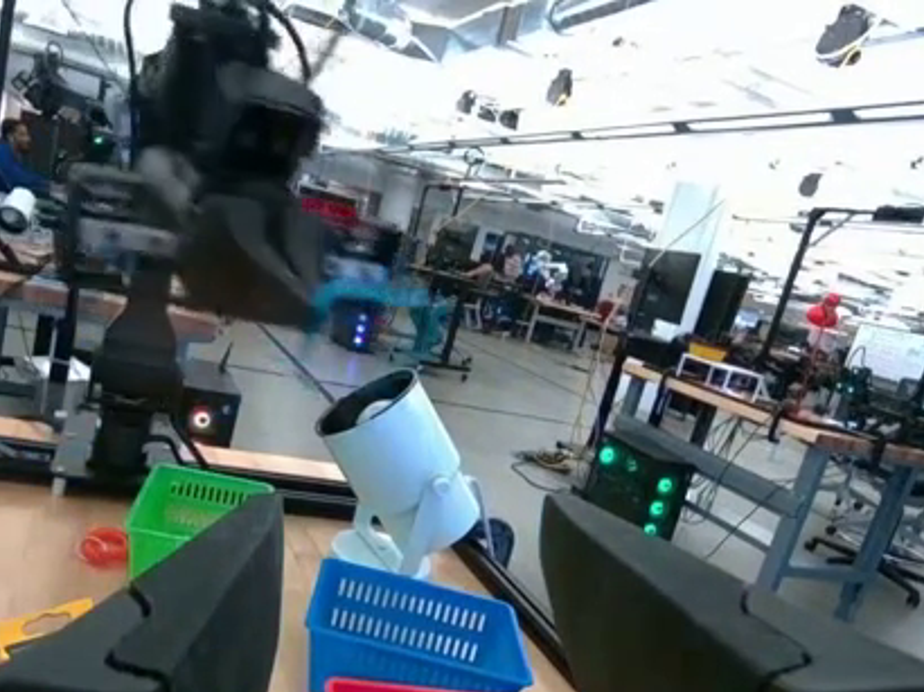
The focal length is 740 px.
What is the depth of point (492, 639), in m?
0.553
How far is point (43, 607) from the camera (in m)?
0.521
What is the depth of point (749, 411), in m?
3.085
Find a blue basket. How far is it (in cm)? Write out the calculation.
Pixel: (388, 609)
Endpoints: (309, 630), (517, 625)
Span in pixels = √((517 - 309)² + (630 - 625)²) = 208 px
Real span ≈ 15.7 cm
Depth = focal length · real span / span in pixels = 740 · 15.7 / 208 = 55.9 cm
